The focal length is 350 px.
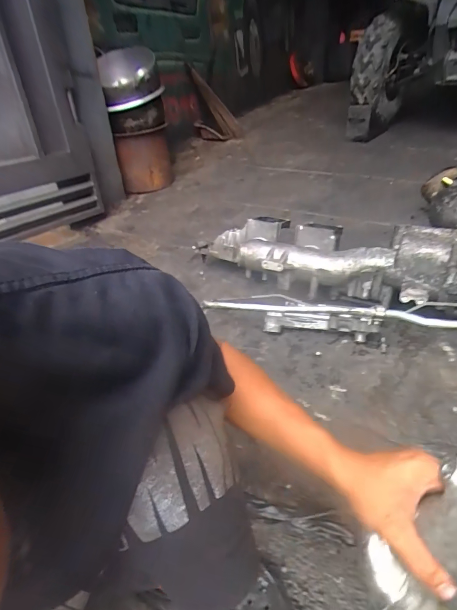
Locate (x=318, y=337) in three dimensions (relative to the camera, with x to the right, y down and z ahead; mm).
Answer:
(225, 81, 876)

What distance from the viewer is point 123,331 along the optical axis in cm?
20.3

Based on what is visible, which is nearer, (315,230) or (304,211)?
(315,230)

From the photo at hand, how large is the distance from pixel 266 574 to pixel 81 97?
5.218 feet

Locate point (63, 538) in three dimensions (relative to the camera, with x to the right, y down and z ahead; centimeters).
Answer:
(-8.7, 12.4, 18.5)

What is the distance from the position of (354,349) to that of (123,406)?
0.723 metres

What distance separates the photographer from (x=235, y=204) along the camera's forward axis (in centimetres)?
160.3

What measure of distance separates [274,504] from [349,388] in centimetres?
29.5

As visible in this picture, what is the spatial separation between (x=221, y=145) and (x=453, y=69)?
131.2 centimetres

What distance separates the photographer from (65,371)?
0.190m

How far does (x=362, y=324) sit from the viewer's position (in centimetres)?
79.4

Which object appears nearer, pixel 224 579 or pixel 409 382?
pixel 224 579

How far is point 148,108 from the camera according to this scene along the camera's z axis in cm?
159.7

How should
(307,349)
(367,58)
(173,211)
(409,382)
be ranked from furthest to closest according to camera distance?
(367,58), (173,211), (307,349), (409,382)

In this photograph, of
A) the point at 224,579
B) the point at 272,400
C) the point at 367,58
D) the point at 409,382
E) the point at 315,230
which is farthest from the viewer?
the point at 367,58

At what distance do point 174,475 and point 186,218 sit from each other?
1.425 meters

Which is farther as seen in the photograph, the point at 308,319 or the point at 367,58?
the point at 367,58

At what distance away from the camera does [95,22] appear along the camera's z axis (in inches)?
62.00

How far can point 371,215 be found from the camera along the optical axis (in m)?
1.343

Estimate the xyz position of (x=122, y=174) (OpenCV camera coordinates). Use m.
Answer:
(-0.507, -0.625, 1.671)

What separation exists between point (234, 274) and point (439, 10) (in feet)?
4.534

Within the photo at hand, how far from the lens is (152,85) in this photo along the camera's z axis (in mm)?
1438

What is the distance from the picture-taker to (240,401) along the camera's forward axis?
38.5 centimetres
